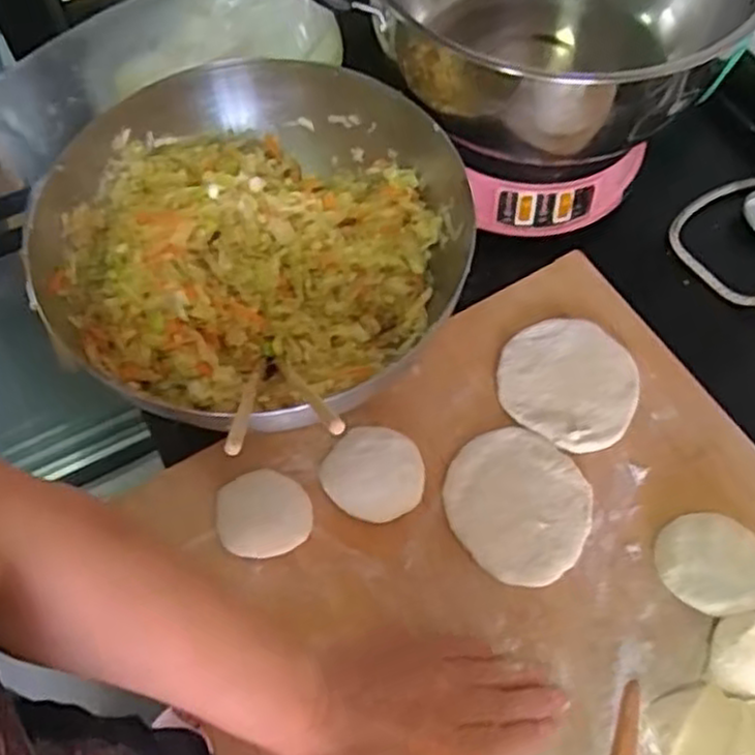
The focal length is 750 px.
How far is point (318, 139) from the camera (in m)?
0.47
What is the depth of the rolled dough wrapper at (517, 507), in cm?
49.1
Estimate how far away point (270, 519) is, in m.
0.47
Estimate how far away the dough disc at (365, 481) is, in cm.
49.6
